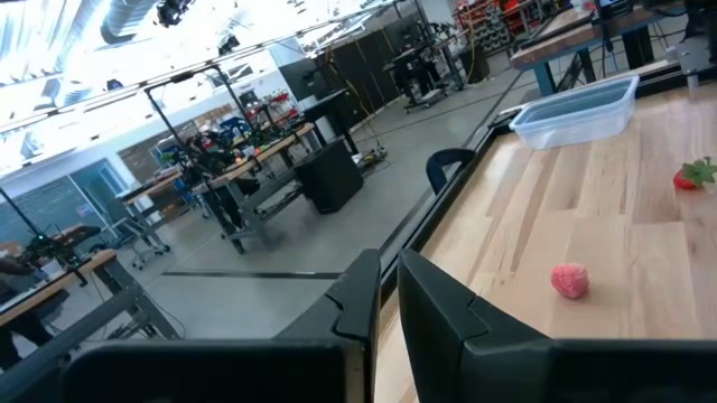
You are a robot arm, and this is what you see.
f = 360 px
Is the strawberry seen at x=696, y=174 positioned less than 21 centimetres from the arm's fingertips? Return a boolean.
false
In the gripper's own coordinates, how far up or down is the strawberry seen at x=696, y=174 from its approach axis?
3.5 centimetres down
